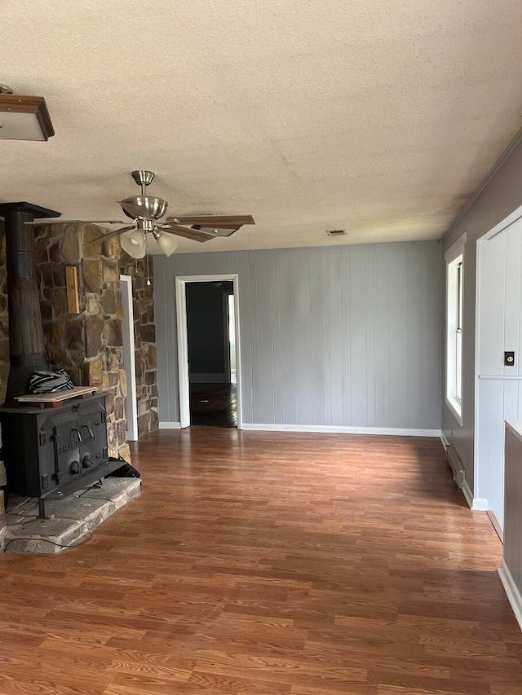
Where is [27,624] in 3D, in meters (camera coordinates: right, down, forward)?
(-1.15, 1.37, 2.44)

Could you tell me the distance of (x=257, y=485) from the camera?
14.3 ft

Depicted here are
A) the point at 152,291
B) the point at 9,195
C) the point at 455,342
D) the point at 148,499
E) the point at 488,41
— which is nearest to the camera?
the point at 488,41

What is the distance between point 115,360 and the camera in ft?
15.2

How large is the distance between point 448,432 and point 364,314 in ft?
5.41

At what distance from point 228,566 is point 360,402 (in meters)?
3.46

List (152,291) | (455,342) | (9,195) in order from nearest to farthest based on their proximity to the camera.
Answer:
1. (9,195)
2. (455,342)
3. (152,291)

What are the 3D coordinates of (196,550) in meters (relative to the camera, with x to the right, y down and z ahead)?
(-0.41, 1.30, 3.17)

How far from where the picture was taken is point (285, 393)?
627 cm

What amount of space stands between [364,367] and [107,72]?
4.82 meters

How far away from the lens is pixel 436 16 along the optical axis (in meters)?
1.39

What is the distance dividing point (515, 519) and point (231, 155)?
7.82 feet

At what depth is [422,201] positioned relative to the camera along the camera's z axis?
12.3ft

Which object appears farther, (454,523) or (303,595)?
(454,523)

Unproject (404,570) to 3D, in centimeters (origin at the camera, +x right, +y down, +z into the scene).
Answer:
(83, 129, 285)

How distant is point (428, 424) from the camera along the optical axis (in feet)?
19.3

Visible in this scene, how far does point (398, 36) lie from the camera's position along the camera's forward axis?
149 cm

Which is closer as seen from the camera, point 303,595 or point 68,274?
point 303,595

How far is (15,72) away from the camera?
166 centimetres

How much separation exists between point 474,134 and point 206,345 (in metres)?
8.72

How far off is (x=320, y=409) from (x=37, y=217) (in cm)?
384

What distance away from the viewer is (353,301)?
597 cm

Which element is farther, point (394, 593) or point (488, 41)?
point (394, 593)
